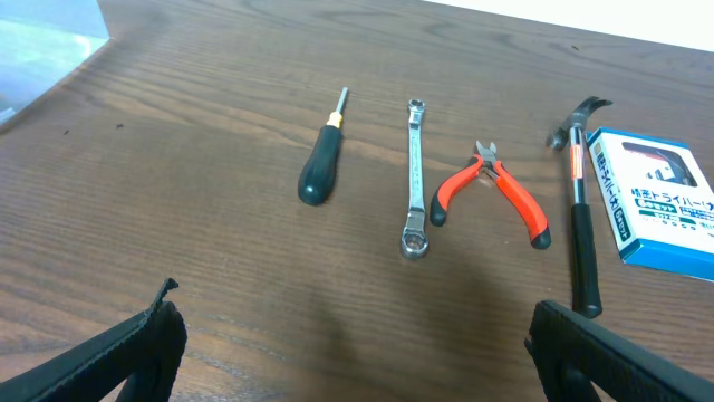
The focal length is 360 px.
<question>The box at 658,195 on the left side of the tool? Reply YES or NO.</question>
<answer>NO</answer>
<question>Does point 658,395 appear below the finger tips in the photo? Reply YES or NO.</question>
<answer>YES</answer>
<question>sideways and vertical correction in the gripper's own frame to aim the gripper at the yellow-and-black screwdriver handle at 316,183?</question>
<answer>Left 0.027 meters / down 0.025 meters</answer>
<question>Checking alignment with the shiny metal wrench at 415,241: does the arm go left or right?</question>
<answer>Right</answer>
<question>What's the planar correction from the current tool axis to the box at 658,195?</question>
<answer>Right 0.231 meters / down 0.040 meters</answer>
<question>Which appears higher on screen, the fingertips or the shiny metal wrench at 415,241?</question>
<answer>The shiny metal wrench at 415,241</answer>
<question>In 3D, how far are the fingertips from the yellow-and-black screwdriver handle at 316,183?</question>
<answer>0.169 meters</answer>
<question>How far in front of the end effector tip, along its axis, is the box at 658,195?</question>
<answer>0.179 meters</answer>
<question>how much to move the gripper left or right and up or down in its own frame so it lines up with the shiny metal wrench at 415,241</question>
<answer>Right 0.041 meters / down 0.057 meters</answer>
